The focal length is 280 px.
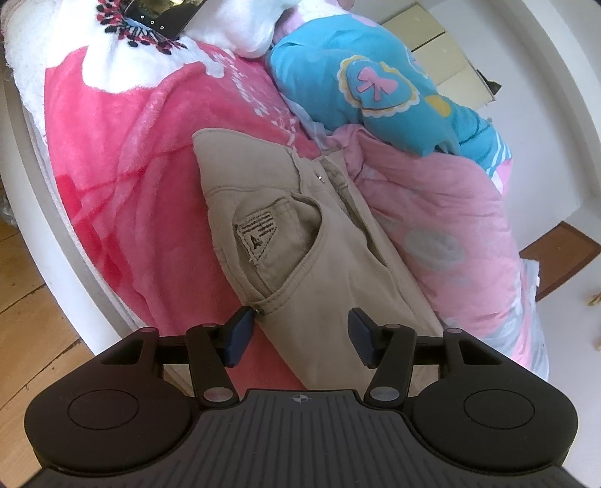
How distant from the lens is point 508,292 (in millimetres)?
487

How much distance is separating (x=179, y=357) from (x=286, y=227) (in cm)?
11.6

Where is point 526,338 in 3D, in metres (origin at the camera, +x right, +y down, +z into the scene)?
(0.617, 0.253, 0.565)

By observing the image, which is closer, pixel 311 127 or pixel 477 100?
pixel 311 127

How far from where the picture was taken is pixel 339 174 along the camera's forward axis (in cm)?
32.9

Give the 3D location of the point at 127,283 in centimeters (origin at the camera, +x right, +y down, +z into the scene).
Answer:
(-12.4, 2.6, 17.2)

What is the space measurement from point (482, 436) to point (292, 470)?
42 mm

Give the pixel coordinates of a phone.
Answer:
[162,14]

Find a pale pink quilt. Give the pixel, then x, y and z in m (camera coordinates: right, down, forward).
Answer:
(443, 225), at (0.249, -0.037, 0.454)

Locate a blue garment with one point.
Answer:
(356,75)

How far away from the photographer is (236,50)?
0.387 metres

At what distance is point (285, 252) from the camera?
0.579 ft

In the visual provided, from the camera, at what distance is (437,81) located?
6.024 feet

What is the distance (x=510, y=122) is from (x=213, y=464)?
3064 mm

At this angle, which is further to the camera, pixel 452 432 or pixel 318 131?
pixel 318 131

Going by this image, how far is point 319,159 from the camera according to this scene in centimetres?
33.1

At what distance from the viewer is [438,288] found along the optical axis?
51.9 centimetres

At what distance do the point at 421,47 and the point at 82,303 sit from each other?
252.5 cm

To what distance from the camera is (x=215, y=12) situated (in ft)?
0.865

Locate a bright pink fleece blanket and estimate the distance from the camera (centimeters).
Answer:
(123,157), 14.2 centimeters
